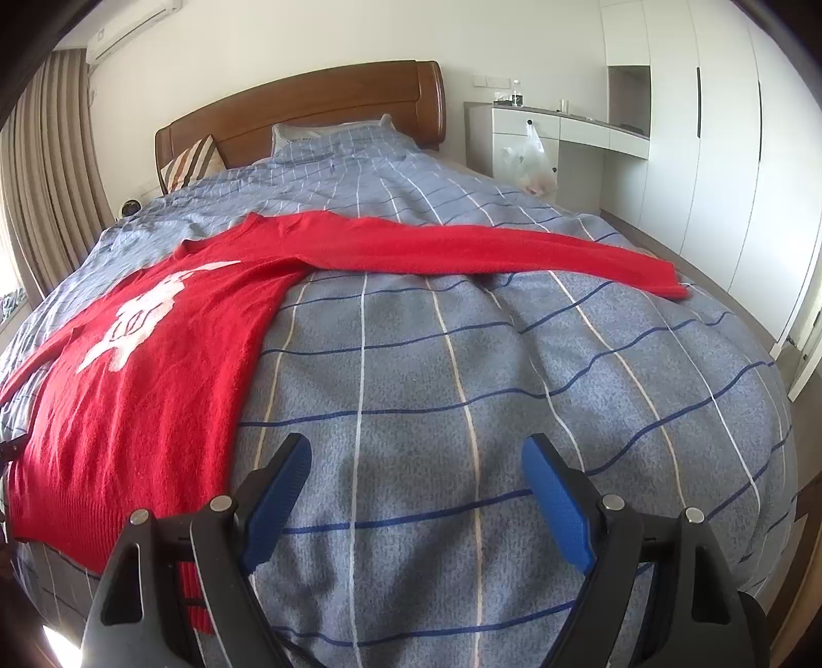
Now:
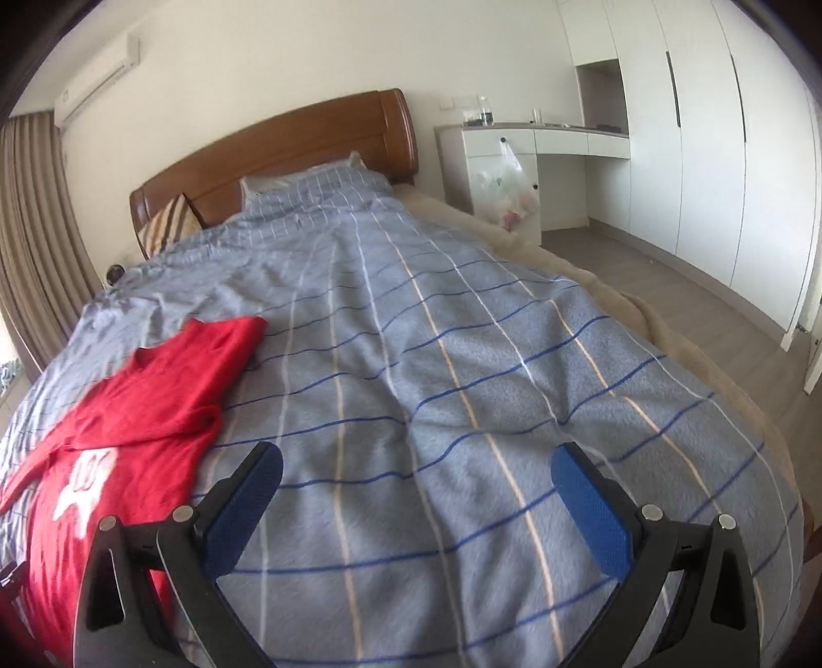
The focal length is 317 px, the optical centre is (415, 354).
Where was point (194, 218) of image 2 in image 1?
[220, 159]
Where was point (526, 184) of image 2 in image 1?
[547, 166]
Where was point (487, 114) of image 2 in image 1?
[517, 97]
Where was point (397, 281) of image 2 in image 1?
[453, 196]
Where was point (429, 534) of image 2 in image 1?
[509, 321]
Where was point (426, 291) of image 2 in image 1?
[480, 202]
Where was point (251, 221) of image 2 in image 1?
[281, 164]
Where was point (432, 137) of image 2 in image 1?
[462, 112]
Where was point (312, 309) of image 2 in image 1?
[376, 210]
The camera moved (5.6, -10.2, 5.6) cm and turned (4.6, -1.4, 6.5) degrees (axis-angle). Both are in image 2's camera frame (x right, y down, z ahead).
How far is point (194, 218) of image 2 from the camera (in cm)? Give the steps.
Match in image 1: (220, 159)
Lens distortion: too large to triangulate
Estimated depth ≈ 137.8 cm
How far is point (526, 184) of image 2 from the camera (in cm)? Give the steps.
Match in image 1: (547, 166)
Lens distortion: too large to triangulate
Estimated depth ≈ 138.0 cm
